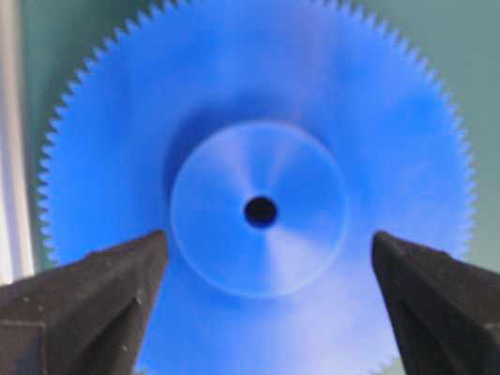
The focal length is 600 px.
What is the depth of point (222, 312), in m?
0.227
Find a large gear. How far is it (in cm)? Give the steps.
Pixel: (260, 210)
Opposite edges: (41, 202), (471, 202)
Apparent size = 471 - 41 = 430 px
Actual size: about 15.9 cm
Distance = focal length * actual size / apparent size = 600 * 15.9 / 430 = 22.2 cm
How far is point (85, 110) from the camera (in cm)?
21.4
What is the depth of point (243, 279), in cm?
21.7
